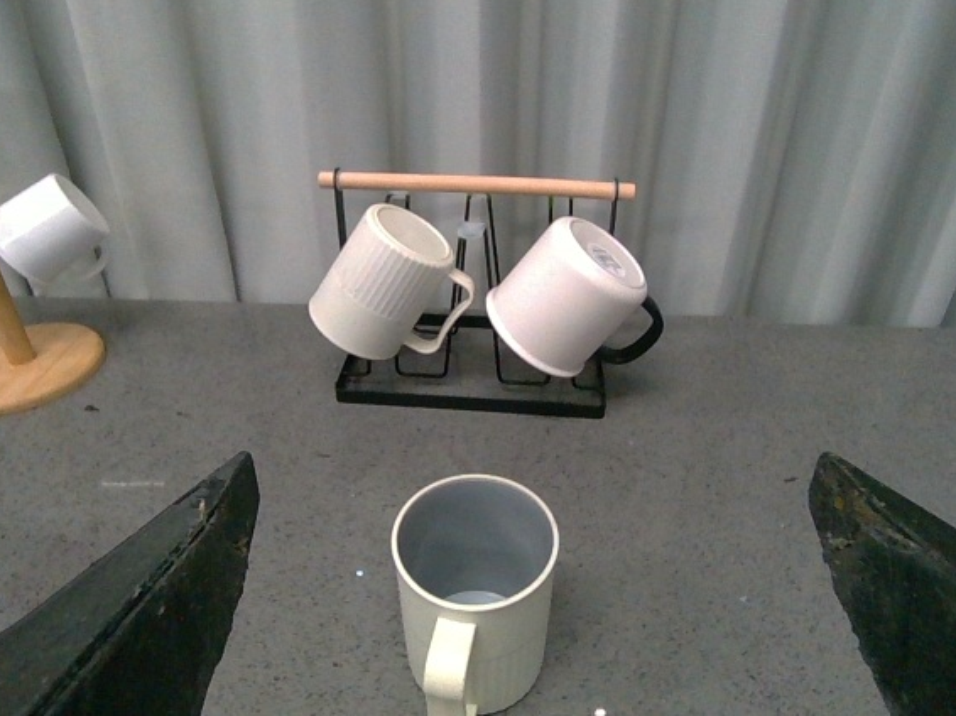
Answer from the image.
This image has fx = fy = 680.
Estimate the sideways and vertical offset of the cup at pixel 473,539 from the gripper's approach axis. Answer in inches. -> left: 0.2 and down: 9.1
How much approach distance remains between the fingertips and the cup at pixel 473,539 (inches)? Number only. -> 7.6
